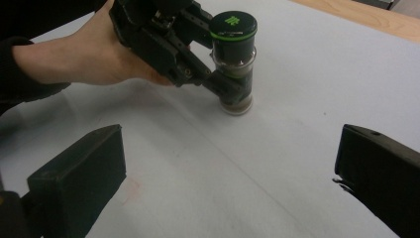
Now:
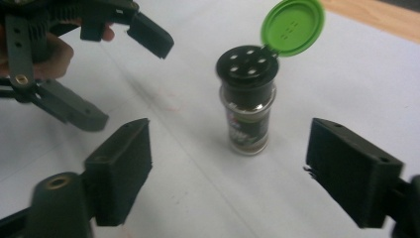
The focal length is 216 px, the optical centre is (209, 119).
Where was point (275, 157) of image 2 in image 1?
[259, 115]
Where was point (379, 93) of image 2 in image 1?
[340, 63]
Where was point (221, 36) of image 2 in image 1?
hidden
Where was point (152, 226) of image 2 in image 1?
[156, 175]
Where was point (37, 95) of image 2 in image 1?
moved
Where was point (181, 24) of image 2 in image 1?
hidden
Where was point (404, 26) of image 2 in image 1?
[359, 14]
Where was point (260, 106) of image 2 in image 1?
[243, 62]
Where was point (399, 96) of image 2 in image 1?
[355, 65]
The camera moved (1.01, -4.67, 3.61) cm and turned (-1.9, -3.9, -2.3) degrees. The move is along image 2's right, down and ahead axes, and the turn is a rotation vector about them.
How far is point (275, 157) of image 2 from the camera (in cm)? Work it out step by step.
Match in image 1: (259, 115)
Lens distortion: small
Corrected for the turn = (259, 115) rotated by (1.9, 3.9, 2.3) degrees = (275, 110)
Parallax in y = 110 − 157 = -47 px
Pixels from centre = 110 − 119 = -9 px
Depth = (focal length × move down − pixels from centre × move ahead) / parallax = (216 × (-4.67) − (-9) × 3.61) / (-47) = (-1008.72 − (-32.49)) / (-47) = -976.23 / (-47) = 20.8 cm
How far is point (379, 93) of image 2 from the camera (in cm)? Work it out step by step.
Match in image 1: (340, 63)
Lens distortion: small
Corrected for the turn = (340, 63) rotated by (1.9, 3.9, 2.3) degrees = (365, 58)
Parallax in y = 58 − 93 = -35 px
Pixels from centre = 58 − 119 = -61 px
Depth = (focal length × move down − pixels from centre × move ahead) / parallax = (216 × (-4.67) − (-61) × 3.61) / (-35) = (-1008.72 − (-220.21)) / (-35) = -788.51 / (-35) = 22.5 cm
